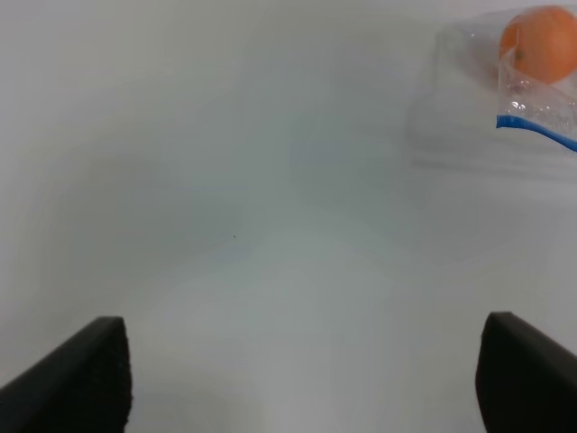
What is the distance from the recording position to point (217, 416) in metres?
0.388

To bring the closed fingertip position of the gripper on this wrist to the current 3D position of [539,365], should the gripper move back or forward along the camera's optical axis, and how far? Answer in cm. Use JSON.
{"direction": "back", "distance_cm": 2.6}

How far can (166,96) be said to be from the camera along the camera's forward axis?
19.04 inches

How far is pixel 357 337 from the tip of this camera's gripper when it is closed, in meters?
0.305

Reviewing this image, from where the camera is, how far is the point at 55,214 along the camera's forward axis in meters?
0.444

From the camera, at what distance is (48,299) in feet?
1.381

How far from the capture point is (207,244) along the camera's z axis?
0.441 meters

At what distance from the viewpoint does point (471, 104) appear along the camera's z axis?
496mm

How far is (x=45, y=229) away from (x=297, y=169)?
210mm

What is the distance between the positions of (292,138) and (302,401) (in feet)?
0.713

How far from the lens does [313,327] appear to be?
0.421 m

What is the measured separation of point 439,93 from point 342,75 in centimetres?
9.0

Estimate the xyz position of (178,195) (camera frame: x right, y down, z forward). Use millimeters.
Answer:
(-96, -21, 454)

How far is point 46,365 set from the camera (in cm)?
9.8

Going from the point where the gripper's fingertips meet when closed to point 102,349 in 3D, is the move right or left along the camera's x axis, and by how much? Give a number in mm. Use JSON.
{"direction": "left", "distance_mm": 40}

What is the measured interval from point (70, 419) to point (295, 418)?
0.319 meters

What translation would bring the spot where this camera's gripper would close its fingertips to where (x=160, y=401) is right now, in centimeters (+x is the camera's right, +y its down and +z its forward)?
(-9.8, 9.9, 26.8)

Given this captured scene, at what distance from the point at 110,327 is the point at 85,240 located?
0.349 metres

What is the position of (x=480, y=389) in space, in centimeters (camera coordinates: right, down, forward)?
(4.2, 3.8, 12.4)

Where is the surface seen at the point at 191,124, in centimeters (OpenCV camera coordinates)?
(-8.8, -8.2, 47.5)

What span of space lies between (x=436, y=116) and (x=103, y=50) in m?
0.305

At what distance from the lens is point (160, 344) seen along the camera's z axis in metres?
0.411
